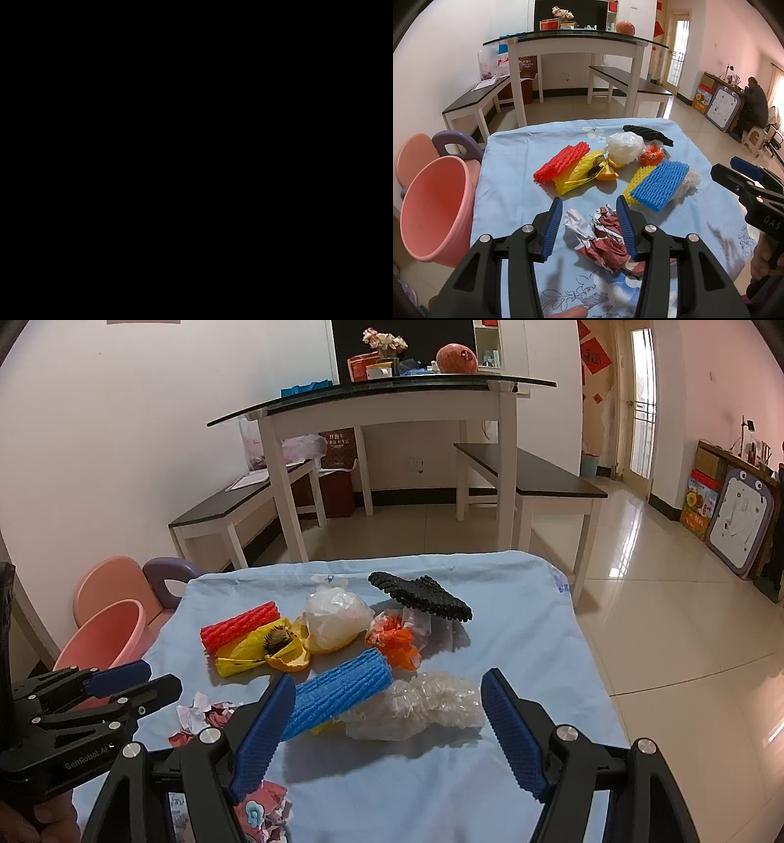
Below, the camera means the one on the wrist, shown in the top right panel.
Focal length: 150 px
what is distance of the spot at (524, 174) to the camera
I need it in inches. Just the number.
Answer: 9.5
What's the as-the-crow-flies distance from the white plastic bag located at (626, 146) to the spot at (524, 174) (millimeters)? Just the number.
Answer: 177
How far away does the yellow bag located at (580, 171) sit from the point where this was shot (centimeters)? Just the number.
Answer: 22.8
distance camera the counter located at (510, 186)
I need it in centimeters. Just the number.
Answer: 22.0
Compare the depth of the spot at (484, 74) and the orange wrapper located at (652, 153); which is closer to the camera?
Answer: orange wrapper located at (652, 153)
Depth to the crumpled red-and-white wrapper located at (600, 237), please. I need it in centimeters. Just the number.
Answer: 15.8
